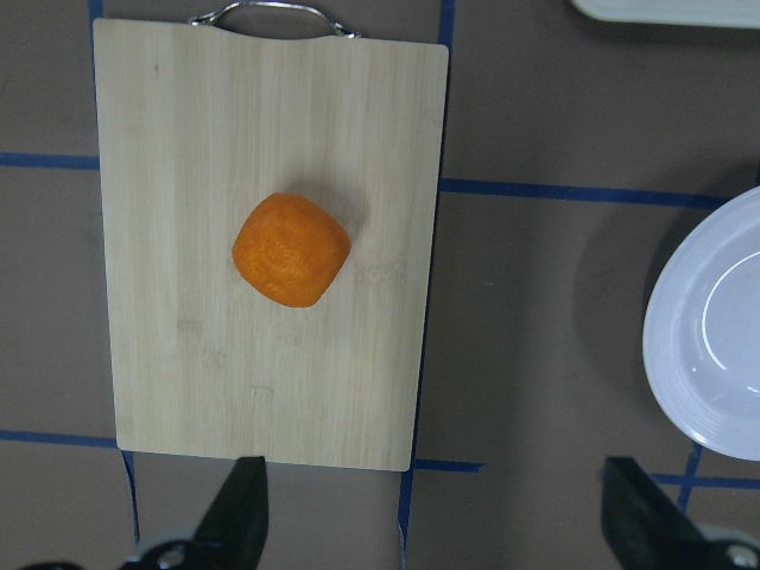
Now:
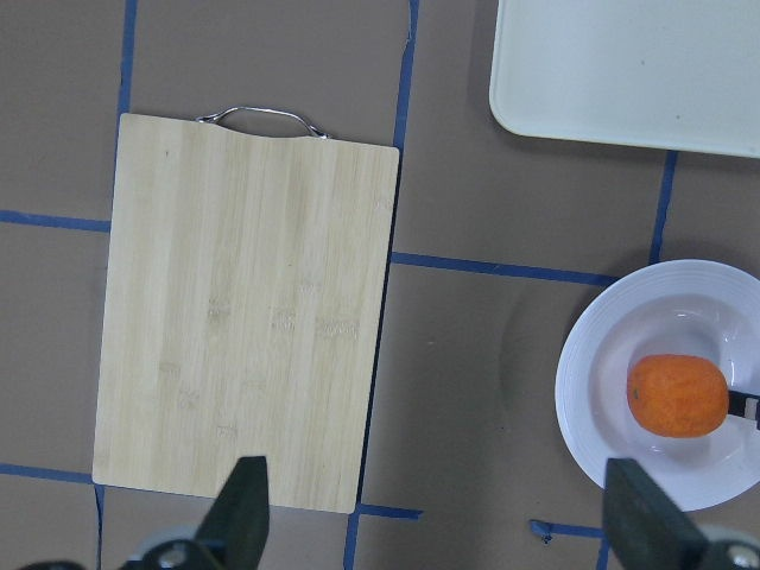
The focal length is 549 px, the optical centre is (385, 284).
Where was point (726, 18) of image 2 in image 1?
out of view
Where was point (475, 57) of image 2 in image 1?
out of view
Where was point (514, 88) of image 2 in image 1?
out of view
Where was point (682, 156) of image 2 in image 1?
out of view
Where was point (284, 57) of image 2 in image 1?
out of view
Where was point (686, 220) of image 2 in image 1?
out of view
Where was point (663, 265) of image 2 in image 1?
out of view
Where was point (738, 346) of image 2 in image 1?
out of view
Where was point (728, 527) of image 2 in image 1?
out of view
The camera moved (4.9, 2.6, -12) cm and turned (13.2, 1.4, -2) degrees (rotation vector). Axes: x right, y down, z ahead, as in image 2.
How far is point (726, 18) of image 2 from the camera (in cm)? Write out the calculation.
Match in image 1: out of view, so can't triangulate
Estimated depth ≈ 47.1 cm
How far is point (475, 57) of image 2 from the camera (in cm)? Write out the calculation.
Match in image 1: out of view, so can't triangulate
Estimated depth ≈ 47.4 cm
